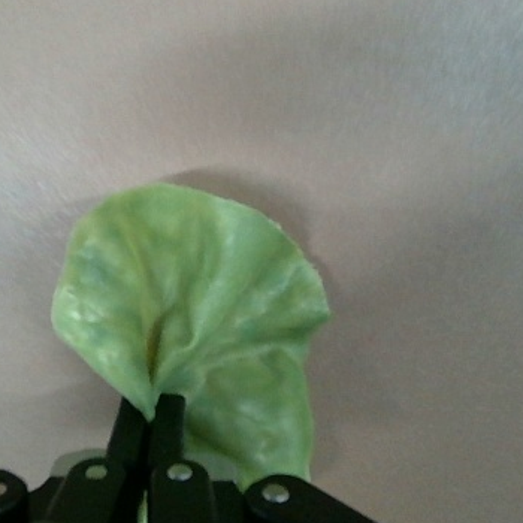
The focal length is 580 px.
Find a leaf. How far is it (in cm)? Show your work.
Pixel: (186, 296)
Endpoints: (90, 213), (308, 406)
Apparent span = sqrt((308 - 90)^2 + (406 - 213)^2) = 291 px
Real span: about 8.0 cm
Depth = focal length * real span / apparent span = 580 * 8.0 / 291 = 15.9 cm
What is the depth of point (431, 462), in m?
0.174
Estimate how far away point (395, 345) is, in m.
0.169
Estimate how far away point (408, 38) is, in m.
0.156
